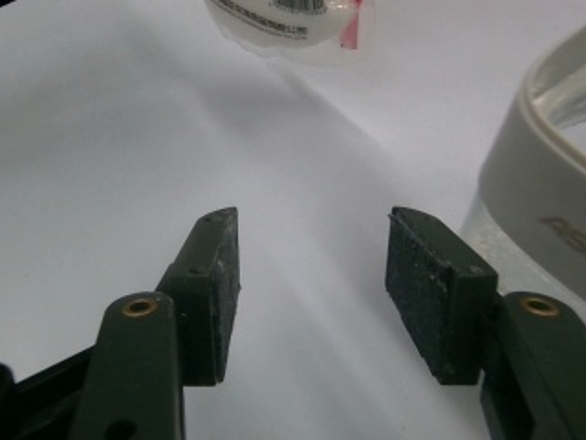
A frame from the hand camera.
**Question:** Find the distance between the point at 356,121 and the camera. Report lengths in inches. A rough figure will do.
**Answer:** 9in

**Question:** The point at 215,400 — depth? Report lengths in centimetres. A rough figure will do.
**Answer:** 16cm

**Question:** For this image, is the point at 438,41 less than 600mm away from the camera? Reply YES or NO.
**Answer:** YES

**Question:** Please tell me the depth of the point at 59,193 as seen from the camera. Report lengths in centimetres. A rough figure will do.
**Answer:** 24cm

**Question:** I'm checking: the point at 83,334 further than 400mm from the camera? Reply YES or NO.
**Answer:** NO

